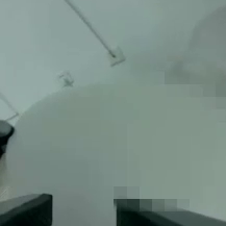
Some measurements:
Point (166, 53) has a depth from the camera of 91 cm.
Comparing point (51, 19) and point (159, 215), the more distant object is point (51, 19).
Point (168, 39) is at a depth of 86 cm.
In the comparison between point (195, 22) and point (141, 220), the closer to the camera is point (141, 220).
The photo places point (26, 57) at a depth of 85 cm.
